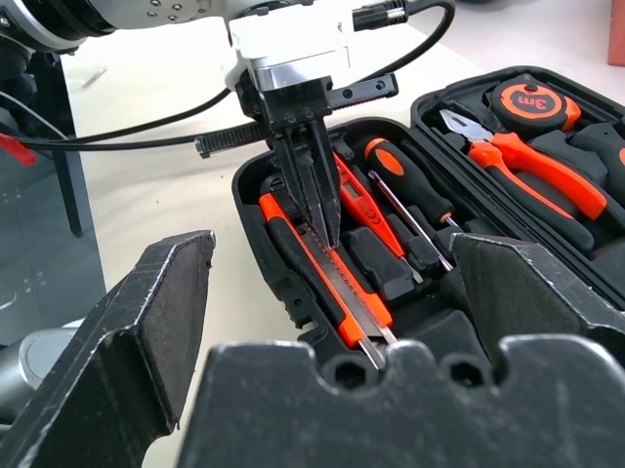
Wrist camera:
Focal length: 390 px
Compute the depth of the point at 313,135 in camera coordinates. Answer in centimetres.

20.9 centimetres

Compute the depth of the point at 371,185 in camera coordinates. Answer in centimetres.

27.3 centimetres

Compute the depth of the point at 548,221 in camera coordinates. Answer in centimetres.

23.2 centimetres

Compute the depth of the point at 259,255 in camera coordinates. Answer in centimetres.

22.4 centimetres

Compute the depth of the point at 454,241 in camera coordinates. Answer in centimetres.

10.5 centimetres

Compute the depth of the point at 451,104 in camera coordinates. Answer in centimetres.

32.0 centimetres

